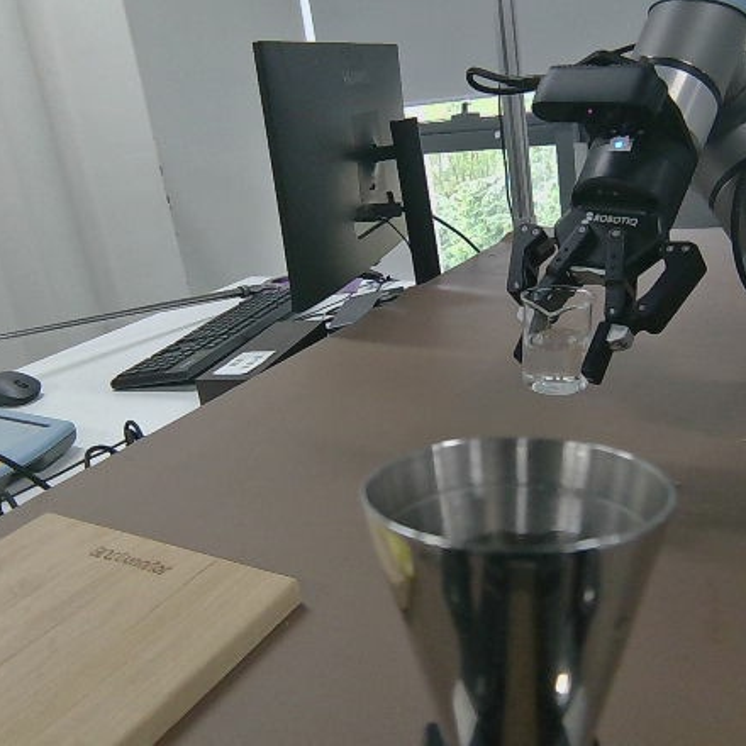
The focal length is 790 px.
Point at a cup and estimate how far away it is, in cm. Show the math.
Location: (558, 326)
Opposite edges: (556, 285), (556, 394)
Size in pixels = 394 - 285 = 109 px
Real size: about 7.2 cm
Distance = focal length * real size / size in pixels = 790 * 7.2 / 109 = 52.2 cm
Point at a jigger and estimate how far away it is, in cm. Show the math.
Location: (472, 575)
Opposite edges: (392, 591), (643, 591)
Size in pixels = 643 - 392 = 251 px
Real size: about 4.4 cm
Distance = focal length * real size / size in pixels = 790 * 4.4 / 251 = 13.8 cm
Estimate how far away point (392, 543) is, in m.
0.138
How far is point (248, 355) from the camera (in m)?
1.052
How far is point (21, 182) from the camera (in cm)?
235.4
